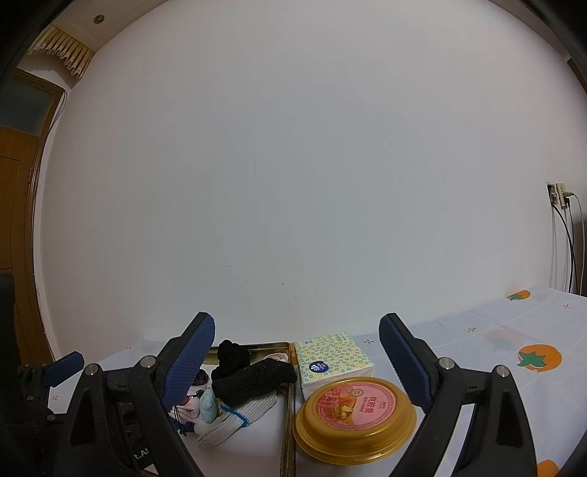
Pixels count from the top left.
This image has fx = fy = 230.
distance camera the point at (118, 148)
=> Its depth is about 0.466 meters.
Quick sanity check: the point at (151, 111) more than 0.2 meters out from the camera?
=> yep
The point at (390, 410): less than 0.06 meters from camera?
=> nope
How much distance separates the camera from the point at (415, 125)?
=> It's 0.385 meters away.
Distance from camera to the point at (140, 283): does it exceed 0.24 meters?
=> yep
0.8 meters: is the point at (114, 257) farther than that from the camera?
=> nope
